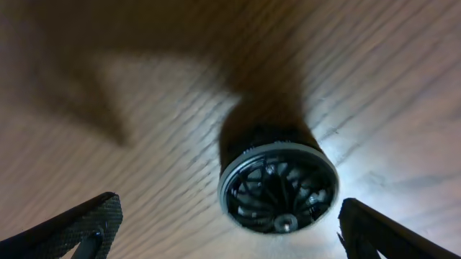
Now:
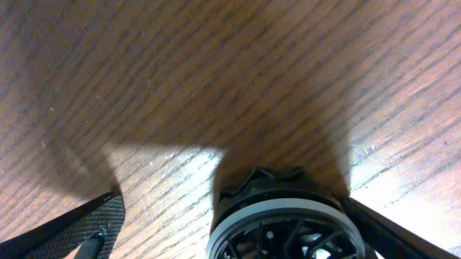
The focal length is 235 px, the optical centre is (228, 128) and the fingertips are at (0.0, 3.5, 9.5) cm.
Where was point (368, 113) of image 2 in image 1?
[332, 70]
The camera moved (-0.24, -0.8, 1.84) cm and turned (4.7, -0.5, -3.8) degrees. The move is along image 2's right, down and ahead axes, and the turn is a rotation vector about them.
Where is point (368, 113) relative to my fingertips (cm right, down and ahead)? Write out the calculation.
Match in image 1: (332, 70)
Lens distortion: small
Corrected for the turn = (332, 70) rotated by (-4.7, 0.5, 3.8) degrees = (336, 97)
Shift in x = 336 - 368 = -32 px
Pixels from centre = 336 - 228 = 108 px
Depth = (focal length · move right - pixels from centre · move ahead) / shift = (235 · (-0.24) - 108 · 1.84) / (-32) = (-56.4 - 198.72) / (-32) = -255.12 / (-32) = 8.0 cm
Right of the camera = (x - centre x) · depth / focal length = (368 - 228) · 8.0 / 235 = 4.8 cm
Down from the camera = (y - centre y) · depth / focal length = (113 - 128) · 8.0 / 235 = -0.5 cm
From the fingertips = (right, down, depth) - fingertips = (4.8, -0.5, 8.0) - (0.0, 3.5, 9.5) = (4.8, -4.0, -1.5) cm
Would closing now pinch that exact spot? no
